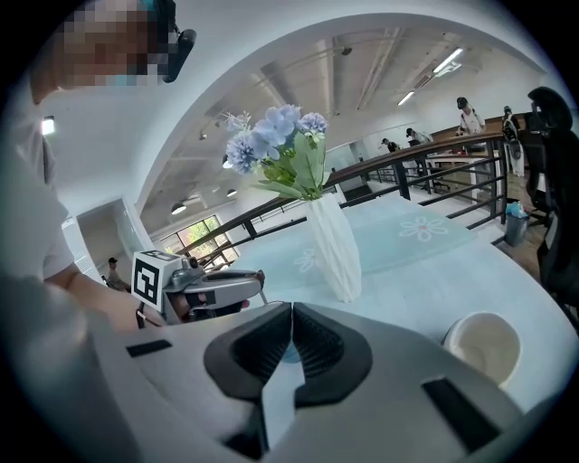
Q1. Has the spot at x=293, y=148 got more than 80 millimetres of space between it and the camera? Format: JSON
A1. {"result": true}

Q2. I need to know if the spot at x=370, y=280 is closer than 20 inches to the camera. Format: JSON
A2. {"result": true}

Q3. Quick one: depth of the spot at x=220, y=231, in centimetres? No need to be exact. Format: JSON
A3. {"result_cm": 141}

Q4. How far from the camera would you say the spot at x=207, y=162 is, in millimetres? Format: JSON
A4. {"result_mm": 3904}

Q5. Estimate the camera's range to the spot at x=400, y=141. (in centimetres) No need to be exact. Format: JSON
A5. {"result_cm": 421}

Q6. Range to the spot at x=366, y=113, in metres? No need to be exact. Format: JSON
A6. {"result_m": 4.00}

